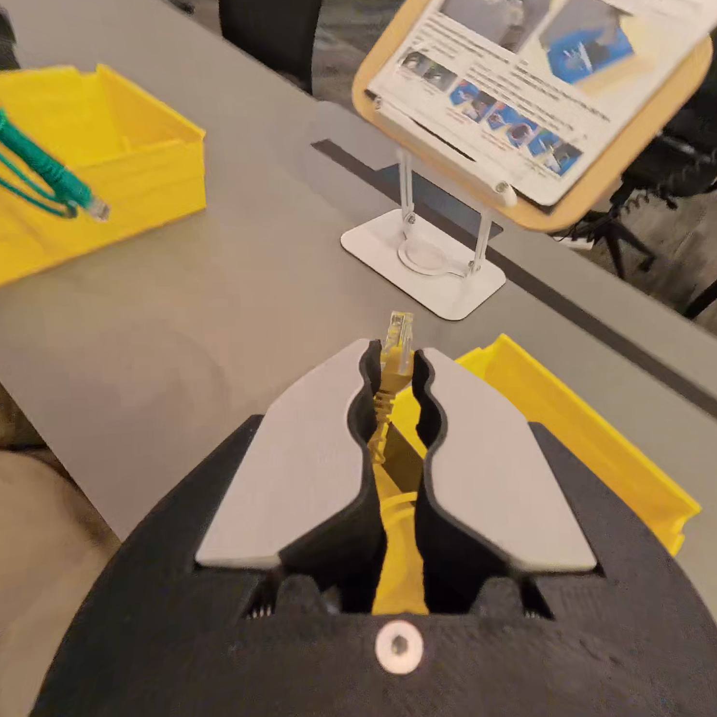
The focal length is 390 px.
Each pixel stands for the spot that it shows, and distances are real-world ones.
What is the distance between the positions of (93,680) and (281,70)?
1.55m

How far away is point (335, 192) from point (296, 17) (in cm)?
87.0

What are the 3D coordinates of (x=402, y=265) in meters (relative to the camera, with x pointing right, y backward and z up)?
(0.069, -0.578, 0.135)

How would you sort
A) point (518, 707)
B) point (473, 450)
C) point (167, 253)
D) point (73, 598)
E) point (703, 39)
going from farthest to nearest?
1. point (167, 253)
2. point (703, 39)
3. point (73, 598)
4. point (473, 450)
5. point (518, 707)

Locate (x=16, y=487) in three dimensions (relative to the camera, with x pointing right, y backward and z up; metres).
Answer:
(-0.284, -0.354, -0.111)

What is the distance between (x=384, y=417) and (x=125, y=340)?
0.39 metres

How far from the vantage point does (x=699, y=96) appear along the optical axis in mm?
1561

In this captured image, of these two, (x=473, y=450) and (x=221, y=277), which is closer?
(x=473, y=450)

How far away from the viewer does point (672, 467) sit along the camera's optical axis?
0.41 meters

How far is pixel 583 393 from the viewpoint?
0.47 m

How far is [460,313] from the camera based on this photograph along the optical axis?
0.53 meters

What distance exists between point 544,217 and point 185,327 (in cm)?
40.5

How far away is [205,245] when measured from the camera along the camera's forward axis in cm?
55.2

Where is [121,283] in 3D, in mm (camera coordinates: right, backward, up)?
(-270, -490, 85)

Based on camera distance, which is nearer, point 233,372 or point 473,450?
point 473,450

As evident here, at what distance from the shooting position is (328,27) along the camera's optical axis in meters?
3.69

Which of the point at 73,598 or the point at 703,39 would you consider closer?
the point at 73,598

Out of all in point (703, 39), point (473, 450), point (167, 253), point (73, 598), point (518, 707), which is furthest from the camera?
point (167, 253)

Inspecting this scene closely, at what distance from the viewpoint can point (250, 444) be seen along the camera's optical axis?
8.7cm

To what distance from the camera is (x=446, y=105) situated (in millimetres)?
453

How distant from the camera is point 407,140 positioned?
1.532ft

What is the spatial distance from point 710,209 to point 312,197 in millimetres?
3396

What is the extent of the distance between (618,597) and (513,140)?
46.9cm
